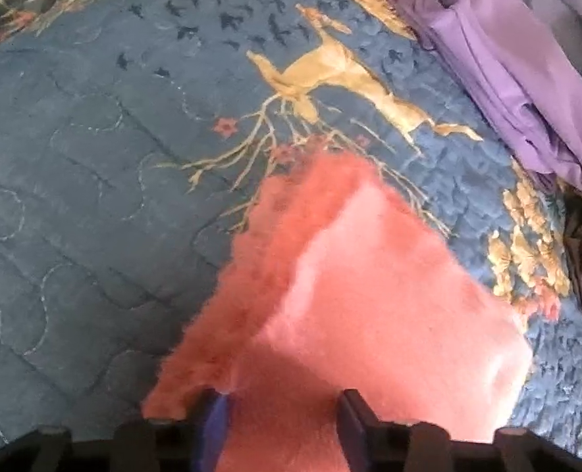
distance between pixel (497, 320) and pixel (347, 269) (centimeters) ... 7.4
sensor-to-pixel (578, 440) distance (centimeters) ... 32.8
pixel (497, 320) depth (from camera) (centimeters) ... 19.0
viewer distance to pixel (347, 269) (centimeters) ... 16.8
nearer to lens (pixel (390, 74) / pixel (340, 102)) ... pixel (340, 102)
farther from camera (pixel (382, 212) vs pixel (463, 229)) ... pixel (463, 229)
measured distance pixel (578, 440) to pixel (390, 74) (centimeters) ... 32.1
